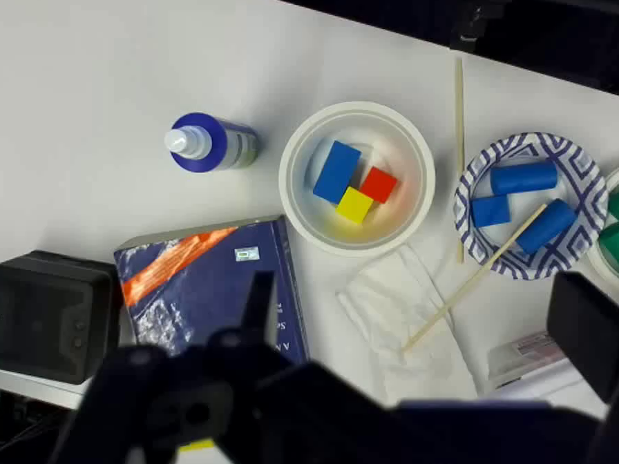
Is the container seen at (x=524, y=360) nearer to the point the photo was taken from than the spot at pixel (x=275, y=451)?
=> No
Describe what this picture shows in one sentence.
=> A white table seen from above holds bowls of coloured blocks, a dark blue book, a bottle, thin wooden sticks and a white cloth or tissue, with dark gripper parts at the bottom edge.
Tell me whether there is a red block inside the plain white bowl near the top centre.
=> Yes, there is.
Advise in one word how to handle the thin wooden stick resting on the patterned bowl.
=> Gently
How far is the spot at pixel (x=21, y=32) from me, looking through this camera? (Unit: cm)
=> 57.5
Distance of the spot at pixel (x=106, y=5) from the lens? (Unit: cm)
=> 56.1
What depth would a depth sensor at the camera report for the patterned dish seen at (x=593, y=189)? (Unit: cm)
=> 50.3
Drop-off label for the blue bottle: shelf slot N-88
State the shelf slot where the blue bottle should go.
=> The blue bottle should go in shelf slot N-88.
